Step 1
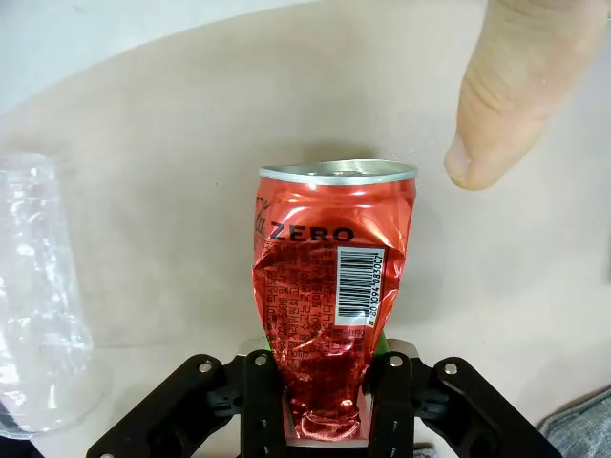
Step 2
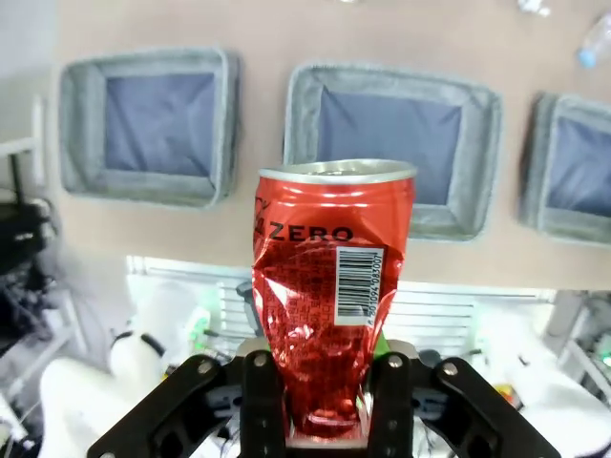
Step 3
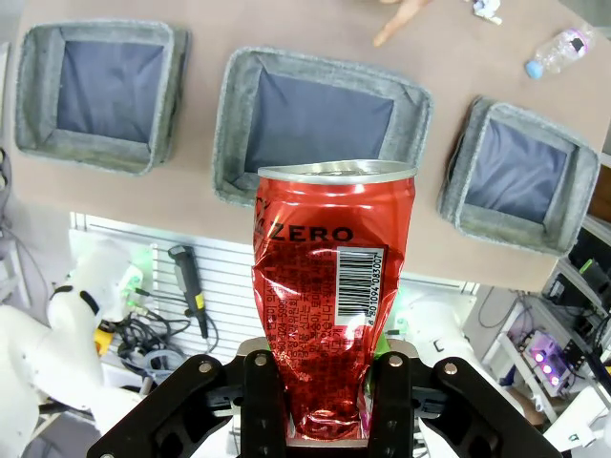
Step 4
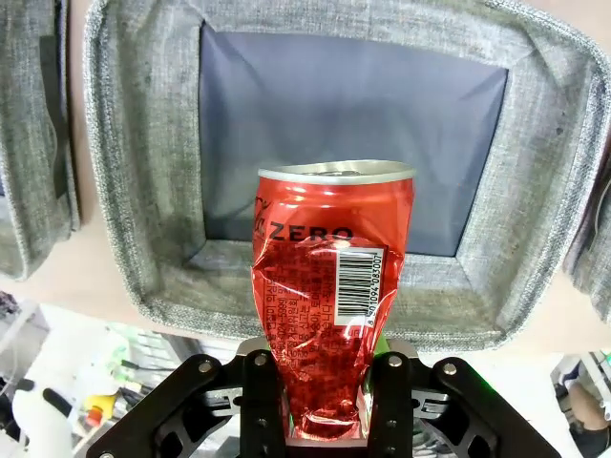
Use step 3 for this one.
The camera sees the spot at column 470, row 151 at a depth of 0.489 m.
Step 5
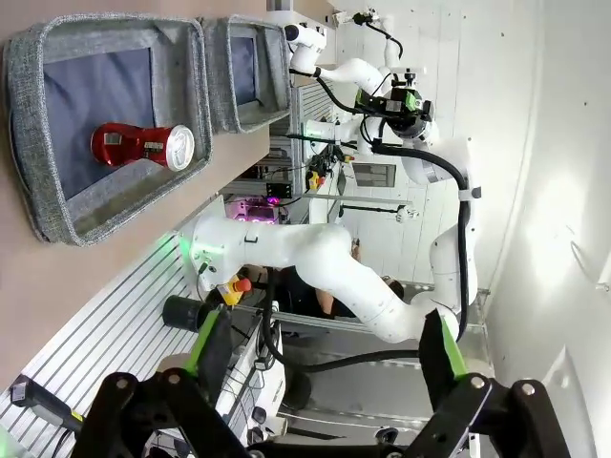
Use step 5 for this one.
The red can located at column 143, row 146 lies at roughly 0.329 m from the camera.
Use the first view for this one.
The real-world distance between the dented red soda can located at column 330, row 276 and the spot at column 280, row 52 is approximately 0.087 m.
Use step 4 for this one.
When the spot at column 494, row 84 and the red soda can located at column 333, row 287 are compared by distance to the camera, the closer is the red soda can located at column 333, row 287.
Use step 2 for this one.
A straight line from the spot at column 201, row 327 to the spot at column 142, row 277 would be 0.190 m long.
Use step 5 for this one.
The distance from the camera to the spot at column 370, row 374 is 3.123 m.
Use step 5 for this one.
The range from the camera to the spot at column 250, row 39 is 0.708 m.
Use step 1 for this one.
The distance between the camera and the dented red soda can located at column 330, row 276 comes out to 0.093 m.
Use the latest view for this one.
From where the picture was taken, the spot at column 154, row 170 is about 0.473 m away.
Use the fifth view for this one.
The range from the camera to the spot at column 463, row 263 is 0.740 m.
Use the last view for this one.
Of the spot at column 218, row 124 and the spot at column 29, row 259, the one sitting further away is the spot at column 218, row 124.
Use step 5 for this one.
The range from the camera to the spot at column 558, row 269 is 2.233 m.
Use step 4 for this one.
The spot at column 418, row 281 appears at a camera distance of 0.280 m.
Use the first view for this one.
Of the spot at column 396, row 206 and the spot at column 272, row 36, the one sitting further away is the spot at column 272, row 36.
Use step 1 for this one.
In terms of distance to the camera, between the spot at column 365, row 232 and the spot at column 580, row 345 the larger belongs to the spot at column 580, row 345.
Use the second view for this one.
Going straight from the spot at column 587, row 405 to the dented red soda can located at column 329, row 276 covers 0.662 m.
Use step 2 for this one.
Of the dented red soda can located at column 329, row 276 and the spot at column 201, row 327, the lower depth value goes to the dented red soda can located at column 329, row 276.
